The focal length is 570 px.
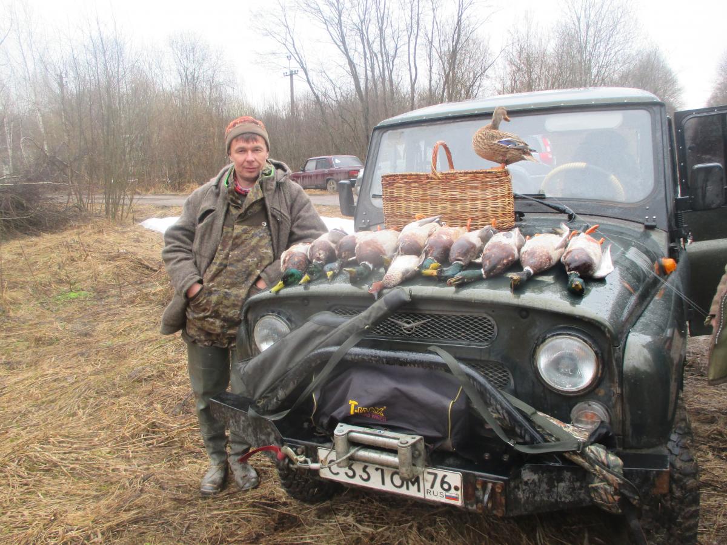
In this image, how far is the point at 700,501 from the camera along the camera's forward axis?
2.62 meters

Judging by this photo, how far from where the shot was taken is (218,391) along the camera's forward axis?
3266mm

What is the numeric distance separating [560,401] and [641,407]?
0.83 ft

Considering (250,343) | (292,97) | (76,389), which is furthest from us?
(292,97)

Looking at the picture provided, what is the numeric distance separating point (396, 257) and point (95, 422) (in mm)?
2817

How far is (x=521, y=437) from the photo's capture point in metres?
1.87

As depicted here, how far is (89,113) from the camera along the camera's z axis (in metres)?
11.6

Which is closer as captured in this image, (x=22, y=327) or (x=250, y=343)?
(x=250, y=343)

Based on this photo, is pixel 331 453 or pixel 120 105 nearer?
pixel 331 453

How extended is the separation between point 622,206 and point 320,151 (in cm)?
2393

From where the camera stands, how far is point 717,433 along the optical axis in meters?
3.31

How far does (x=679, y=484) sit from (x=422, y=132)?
2.50 m

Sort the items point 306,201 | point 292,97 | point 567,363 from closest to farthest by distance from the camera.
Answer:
point 567,363, point 306,201, point 292,97

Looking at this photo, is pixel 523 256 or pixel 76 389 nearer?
pixel 523 256

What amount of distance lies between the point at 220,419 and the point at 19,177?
1057 cm

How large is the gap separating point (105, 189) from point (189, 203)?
10118mm

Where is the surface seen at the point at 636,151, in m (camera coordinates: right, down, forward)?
(1.47, -0.65, 3.08)

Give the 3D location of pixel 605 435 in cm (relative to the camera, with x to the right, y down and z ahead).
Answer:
(77, 52, 182)

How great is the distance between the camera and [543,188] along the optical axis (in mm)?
3215

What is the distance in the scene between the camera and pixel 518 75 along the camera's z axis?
20.1 metres

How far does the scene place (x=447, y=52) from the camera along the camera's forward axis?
18219mm

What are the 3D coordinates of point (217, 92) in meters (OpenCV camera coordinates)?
(-6.84, -8.46, 26.84)

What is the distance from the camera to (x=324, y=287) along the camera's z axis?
2365 mm
